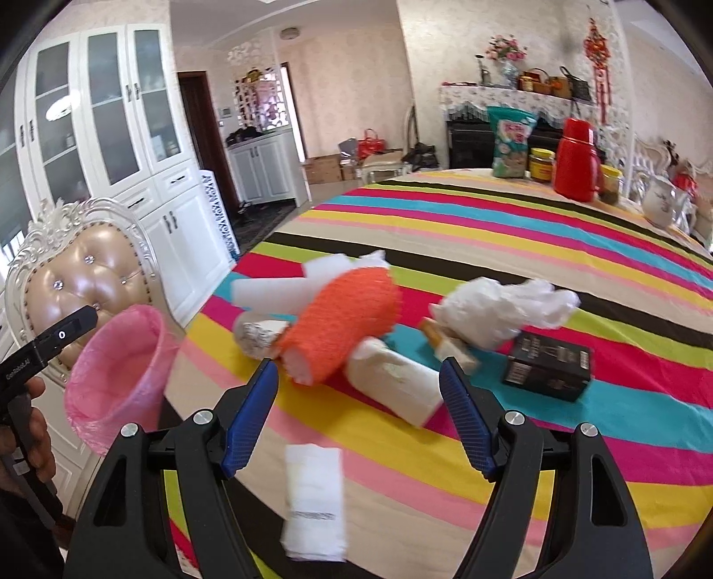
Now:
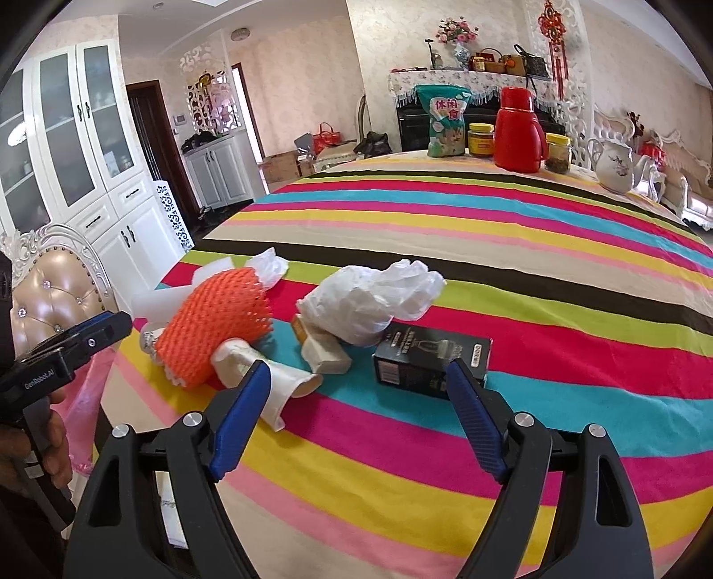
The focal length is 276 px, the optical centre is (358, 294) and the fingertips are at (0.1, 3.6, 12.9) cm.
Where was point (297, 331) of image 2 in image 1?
[429, 333]
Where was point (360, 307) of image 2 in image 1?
[504, 315]
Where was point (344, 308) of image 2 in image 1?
[490, 315]
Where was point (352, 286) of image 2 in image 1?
[498, 296]
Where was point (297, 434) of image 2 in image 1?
[435, 431]
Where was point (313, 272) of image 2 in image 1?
[418, 279]
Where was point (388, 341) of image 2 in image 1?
[519, 346]
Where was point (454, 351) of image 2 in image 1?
[570, 356]
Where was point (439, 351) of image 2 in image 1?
[558, 355]
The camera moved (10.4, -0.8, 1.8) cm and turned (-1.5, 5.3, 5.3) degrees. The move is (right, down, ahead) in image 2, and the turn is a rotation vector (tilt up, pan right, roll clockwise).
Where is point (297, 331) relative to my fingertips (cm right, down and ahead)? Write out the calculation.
Same point in image 1: (429, 333)
Lens distortion: small
Without the rotation = (429, 333) rotated by (1.5, -5.3, -5.3) degrees = (405, 320)
Parallax in x = 405 - 297 = 108 px
Pixels from centre = 405 - 358 = 47 px
Depth = (focal length × move right - pixels from centre × move ahead) / parallax = (276 × 10.4 - 47 × 1.8) / 108 = (2870.4 - 84.6) / 108 = 2785.8 / 108 = 25.8 cm
Right of the camera ≈ -5.9 cm
Down from the camera ≈ 3.5 cm
Offset = (right, down, depth) - fingertips = (-5.9, 3.5, 25.8) - (0.1, 3.6, 12.9) = (-6.0, -0.1, 12.9) cm
Would closing now pinch that exact spot? no
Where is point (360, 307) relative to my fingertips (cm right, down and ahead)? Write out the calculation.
Same point in image 1: (504, 315)
Lens distortion: too large to triangulate
Depth by eye ≈ 20.6 cm
Right of the camera = (x - centre x) × depth / focal length = (360 - 358) × 20.6 / 276 = 0.1 cm
Down from the camera = (y - centre y) × depth / focal length = (307 - 294) × 20.6 / 276 = 1.0 cm
Offset = (right, down, depth) - fingertips = (0.1, 1.0, 20.6) - (0.1, 3.6, 12.9) = (0.0, -2.6, 7.7) cm
Would closing now pinch that exact spot? no
